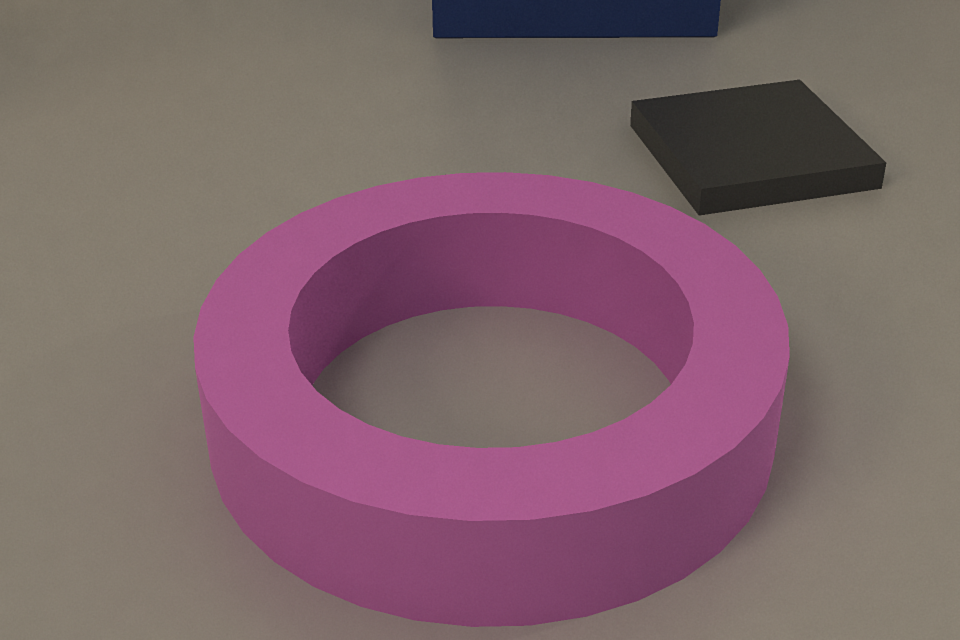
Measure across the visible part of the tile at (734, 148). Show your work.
Physical size: about 5.1 cm
Opposite edges: (656, 159), (855, 133)
Apparent size = sqrt((855 - 656)^2 + (159 - 133)^2) = 201 px
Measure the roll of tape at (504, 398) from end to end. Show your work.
Physical size: about 10.2 cm
Opposite edges: (201, 406), (783, 392)
Apparent size = sqrt((783 - 201)^2 + (406 - 392)^2) = 582 px
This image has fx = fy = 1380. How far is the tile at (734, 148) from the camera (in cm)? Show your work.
Depth = focal length * physical size / apparent size = 1380 * 5.1 / 201 = 35.0 cm
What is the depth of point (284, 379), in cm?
24.5
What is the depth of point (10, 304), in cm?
30.7
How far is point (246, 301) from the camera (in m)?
0.265
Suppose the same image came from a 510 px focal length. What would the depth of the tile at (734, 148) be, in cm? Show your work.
Depth = focal length * physical size / apparent size = 510 * 5.1 / 201 = 12.9 cm
